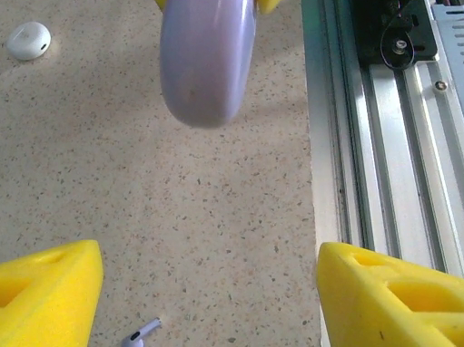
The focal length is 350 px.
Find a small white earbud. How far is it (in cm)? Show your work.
Pixel: (28, 41)
Edges: (14, 56), (44, 26)
Size in pixels = √((44 - 14)² + (56 - 26)²) = 42 px
Actual size ≈ 4.9 cm
Depth = focal length · actual size / size in pixels = 350 · 4.9 / 42 = 40.8 cm
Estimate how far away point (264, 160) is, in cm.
31.3
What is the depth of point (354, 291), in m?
0.068
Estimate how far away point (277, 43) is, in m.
0.370
